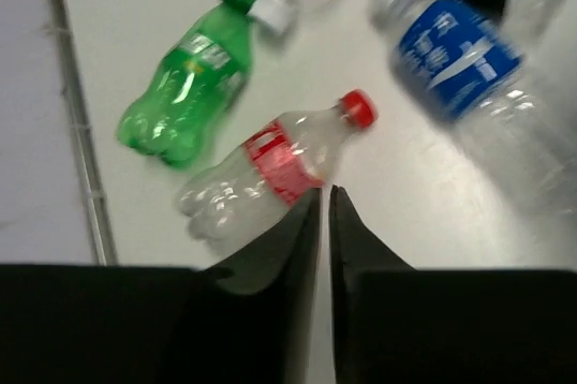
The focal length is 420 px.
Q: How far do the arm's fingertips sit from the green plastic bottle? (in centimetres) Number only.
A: 19.5
